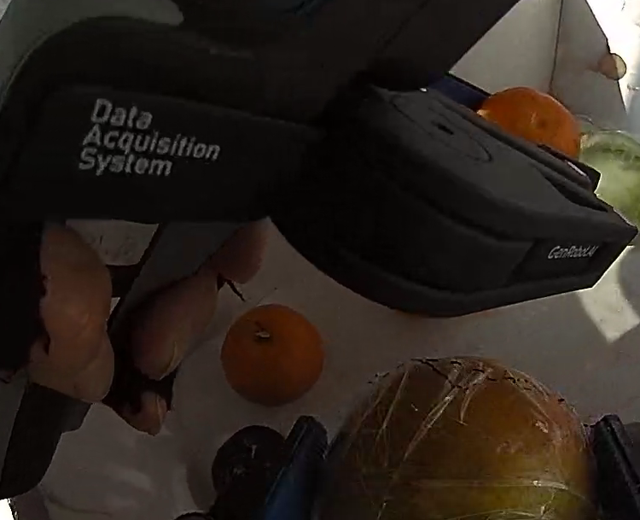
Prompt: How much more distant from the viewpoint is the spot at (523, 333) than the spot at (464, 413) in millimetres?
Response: Roughly 132mm farther from the camera.

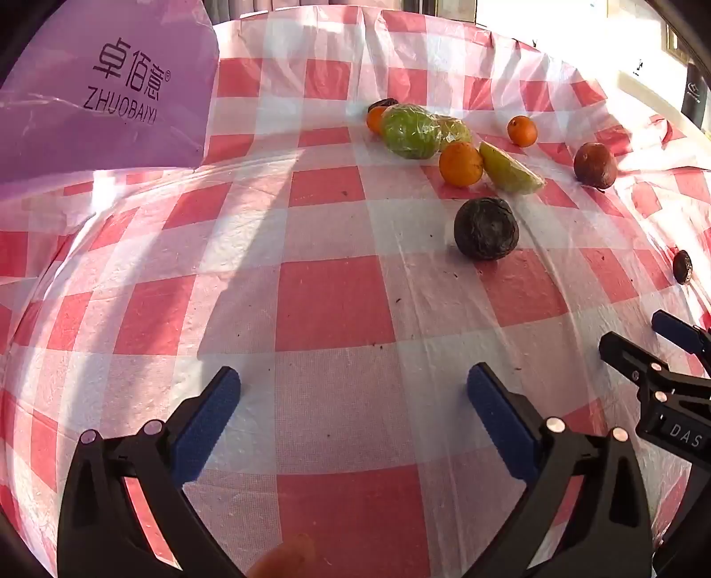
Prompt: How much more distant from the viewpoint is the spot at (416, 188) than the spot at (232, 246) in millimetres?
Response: Roughly 36mm farther from the camera.

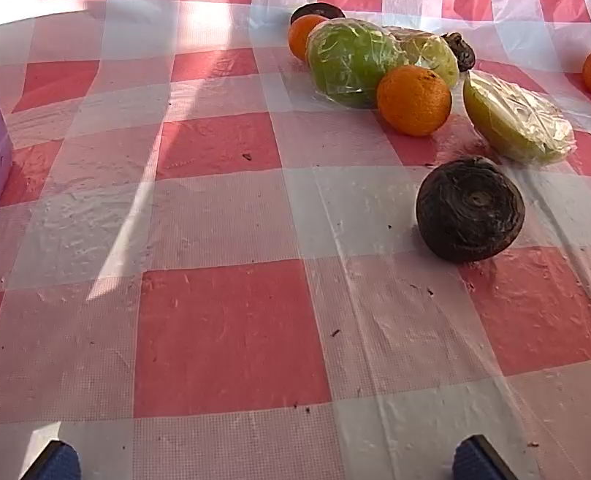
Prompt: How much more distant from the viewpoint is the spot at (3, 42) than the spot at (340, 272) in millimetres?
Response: Roughly 113mm farther from the camera.

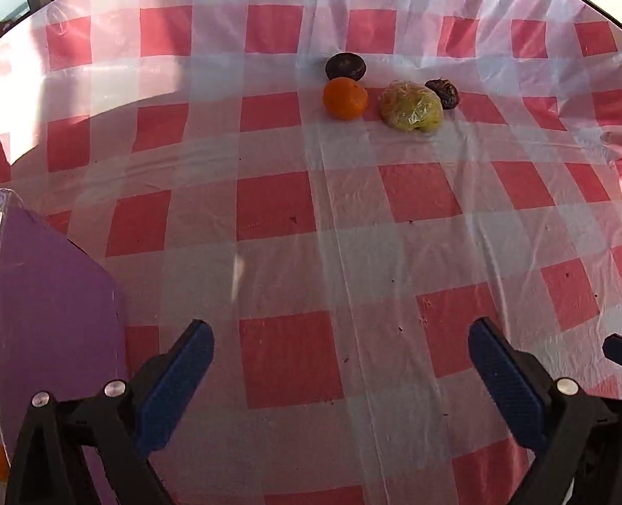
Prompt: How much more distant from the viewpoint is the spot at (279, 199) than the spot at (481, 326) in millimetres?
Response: Roughly 134mm farther from the camera.

